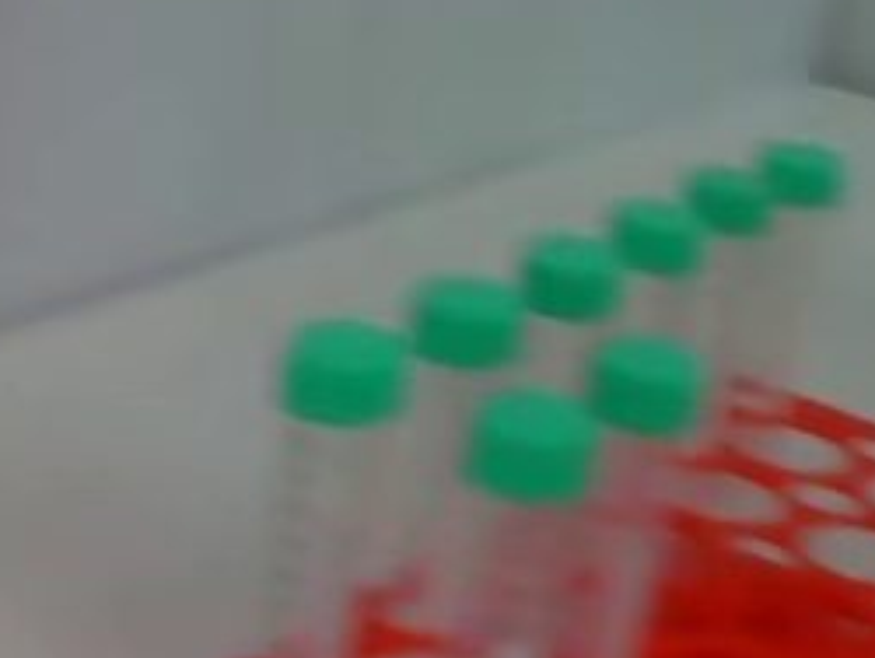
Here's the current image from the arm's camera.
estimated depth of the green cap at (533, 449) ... 334 mm
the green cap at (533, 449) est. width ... 19 mm
